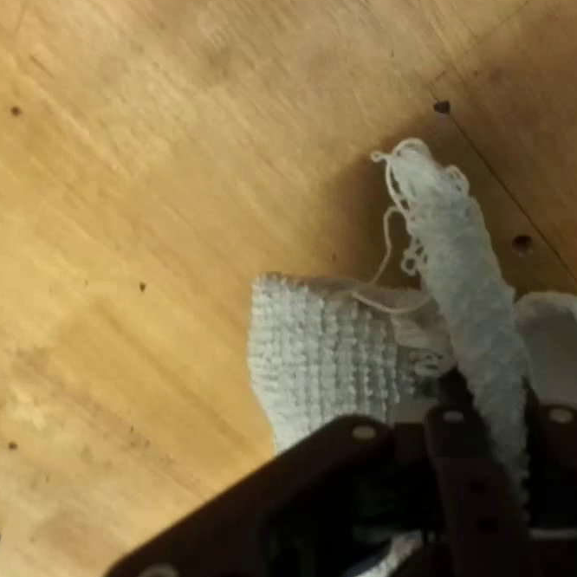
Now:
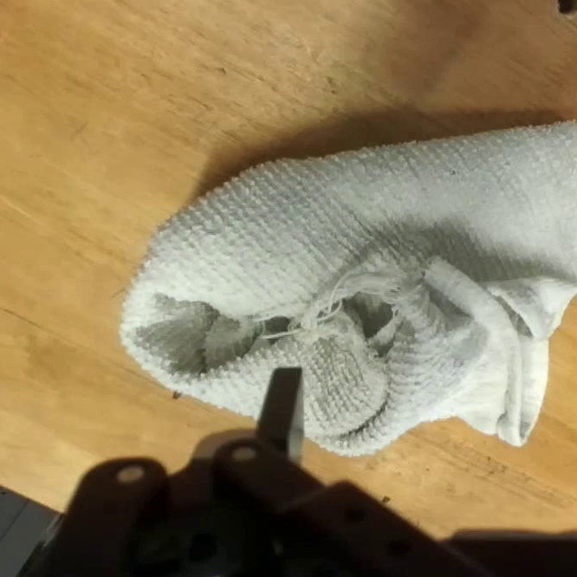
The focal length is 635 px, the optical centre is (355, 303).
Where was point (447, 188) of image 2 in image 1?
moved
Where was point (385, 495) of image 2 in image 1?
[11, 441]
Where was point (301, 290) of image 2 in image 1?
moved
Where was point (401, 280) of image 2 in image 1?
moved
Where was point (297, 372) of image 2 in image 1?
on the gripper
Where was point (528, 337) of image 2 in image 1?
moved
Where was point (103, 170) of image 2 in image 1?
out of view
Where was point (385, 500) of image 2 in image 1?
[12, 446]
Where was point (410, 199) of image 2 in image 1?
moved
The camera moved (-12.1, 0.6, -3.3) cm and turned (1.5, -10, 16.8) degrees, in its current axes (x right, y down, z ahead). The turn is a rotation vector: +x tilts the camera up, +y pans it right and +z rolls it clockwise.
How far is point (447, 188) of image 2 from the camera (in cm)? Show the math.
In image 1: it moved, so can't triangulate
Depth: about 27.3 cm
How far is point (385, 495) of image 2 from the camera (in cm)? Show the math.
In image 1: (11, 441)
Lens distortion: small
Without the rotation = (11, 441) rotated by (-1.5, 10, -16.8) degrees = (192, 521)
Parallax in x = 192 - 385 = -193 px
Pixels from centre = 192 - 355 = -163 px
Depth = (focal length * move right - pixels from centre * move ahead) / parallax = (635 * (-12.1) - (-163) * (-3.3)) / (-193) = (-7683.5 - 537.9) / (-193) = -8221.4 / (-193) = 42.6 cm
